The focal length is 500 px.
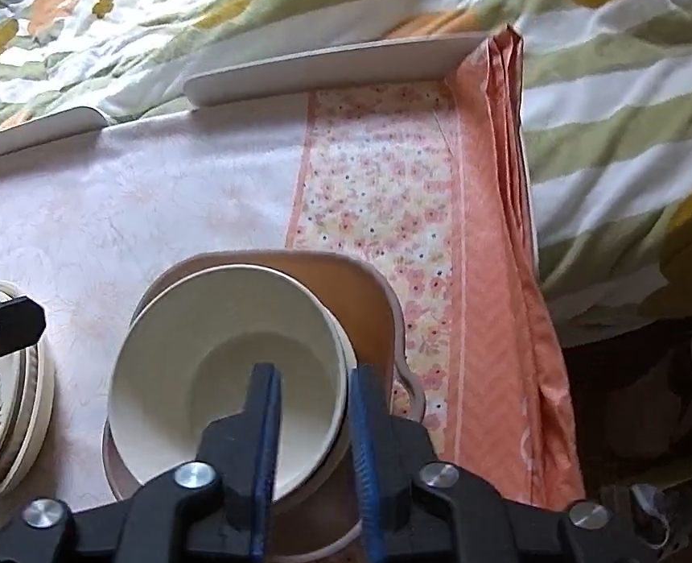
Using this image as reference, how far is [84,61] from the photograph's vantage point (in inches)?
34.34

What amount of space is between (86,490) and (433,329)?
25.7 centimetres

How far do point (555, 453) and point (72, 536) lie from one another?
0.685 ft

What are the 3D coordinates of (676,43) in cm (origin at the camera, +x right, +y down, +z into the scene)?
(45.2, -30.7, 49.6)

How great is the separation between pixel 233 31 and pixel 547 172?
493mm

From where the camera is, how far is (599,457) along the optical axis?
76.1cm

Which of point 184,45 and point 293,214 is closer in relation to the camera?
point 293,214

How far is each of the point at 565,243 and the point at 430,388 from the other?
30.2 centimetres

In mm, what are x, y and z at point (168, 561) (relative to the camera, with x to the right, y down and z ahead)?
(-23, 38, 56)

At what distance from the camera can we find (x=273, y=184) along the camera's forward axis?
1.163 ft

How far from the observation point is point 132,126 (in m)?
0.425

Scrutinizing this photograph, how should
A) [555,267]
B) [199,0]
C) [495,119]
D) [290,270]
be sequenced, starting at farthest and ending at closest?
[199,0]
[555,267]
[495,119]
[290,270]

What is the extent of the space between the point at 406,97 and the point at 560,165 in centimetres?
23.2

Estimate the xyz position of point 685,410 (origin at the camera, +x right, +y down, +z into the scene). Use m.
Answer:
(0.498, 0.192, 0.579)

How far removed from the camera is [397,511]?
7.1 centimetres

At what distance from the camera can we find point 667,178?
448mm

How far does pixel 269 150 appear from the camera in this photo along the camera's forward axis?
0.370 meters

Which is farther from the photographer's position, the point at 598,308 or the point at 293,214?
the point at 598,308

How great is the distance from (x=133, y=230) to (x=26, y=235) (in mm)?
144

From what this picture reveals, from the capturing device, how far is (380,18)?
2.158 ft

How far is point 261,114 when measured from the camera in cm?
38.8

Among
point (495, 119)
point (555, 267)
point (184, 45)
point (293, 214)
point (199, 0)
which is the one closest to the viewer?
point (495, 119)

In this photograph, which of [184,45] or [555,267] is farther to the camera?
[184,45]
